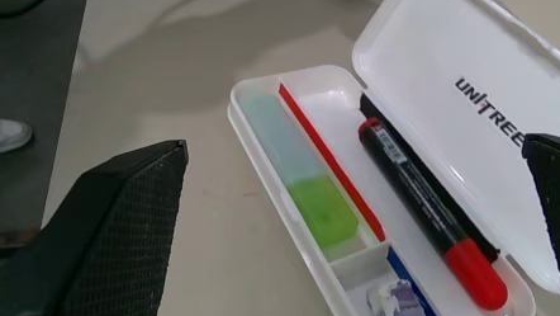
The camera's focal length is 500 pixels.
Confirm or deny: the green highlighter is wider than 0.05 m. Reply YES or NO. NO.
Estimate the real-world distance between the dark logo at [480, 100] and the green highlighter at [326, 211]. 0.103 m.
